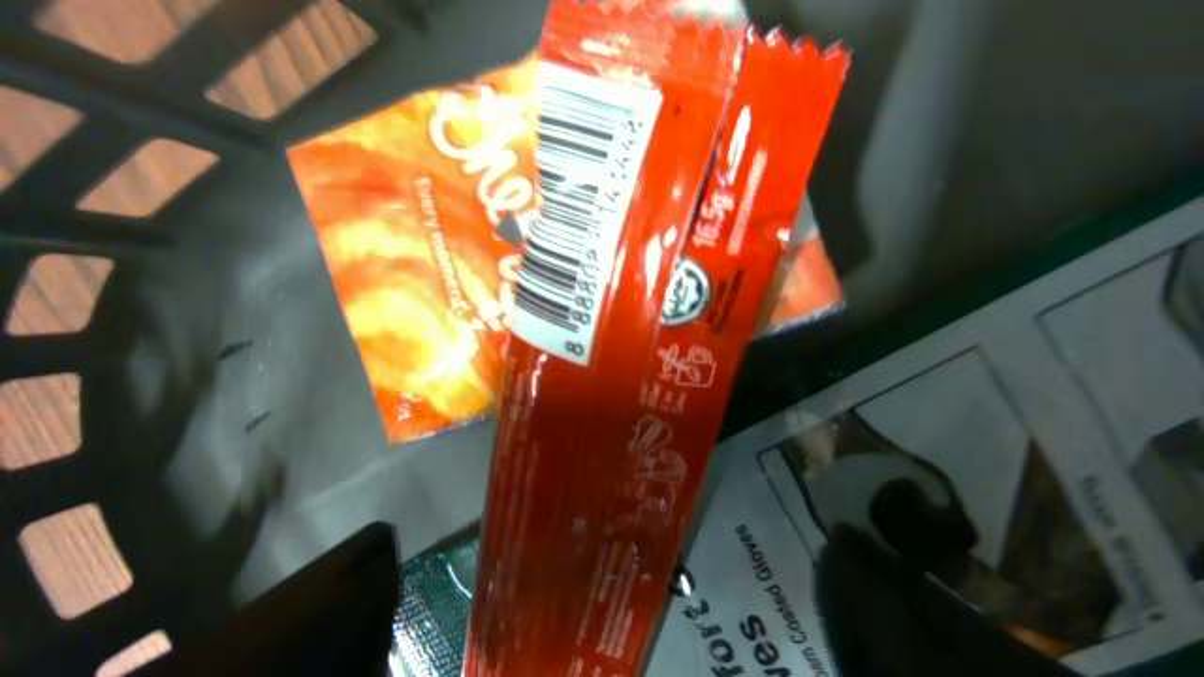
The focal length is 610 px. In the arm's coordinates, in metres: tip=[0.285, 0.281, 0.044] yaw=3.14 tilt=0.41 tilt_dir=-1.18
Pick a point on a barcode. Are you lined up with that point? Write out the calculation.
Barcode: at (599, 111)
Where the gripper would land: (600, 555)
Error right in the picture ≈ 0.004 m
Error up in the picture ≈ 0.061 m
Picture right, in the arm's axes = (cos(yaw), sin(yaw)) = (cos(3.14), sin(3.14)) = (-1.000, 0.002)
Picture up, in the arm's axes = (-sin(yaw), cos(yaw)) = (-0.002, -1.000)
Move = error right · picture right + error up · picture up = 0.004 · (-1.000, 0.002) + 0.061 · (-0.002, -1.000) = (-0.004, -0.061) m
Target = tip + move = (0.285, 0.281) + (-0.004, -0.061) = (0.281, 0.220) m
Distance to move = √((-0.004)² + (-0.061)²) = 0.061 m
Lined up (within 0.02 m)? 0.061 ≥ 0.02, so no
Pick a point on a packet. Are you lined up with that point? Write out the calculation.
Packet: at (687, 104)
Where the gripper would land: (600, 555)
Error right in the picture ≈ 0.014 m
Error up in the picture ≈ 0.061 m
Picture right, in the arm's axes = (cos(yaw), sin(yaw)) = (cos(3.14), sin(3.14)) = (-1.000, 0.002)
Picture up, in the arm's axes = (-sin(yaw), cos(yaw)) = (-0.002, -1.000)
Move = error right · picture right + error up · picture up = 0.014 · (-1.000, 0.002) + 0.061 · (-0.002, -1.000) = (-0.014, -0.061) m
Target = tip + move = (0.285, 0.281) + (-0.014, -0.061) = (0.271, 0.220) m
Distance to move = √((-0.014)² + (-0.061)²) = 0.063 m
Lined up (within 0.02 m)? 0.063 ≥ 0.02, so no
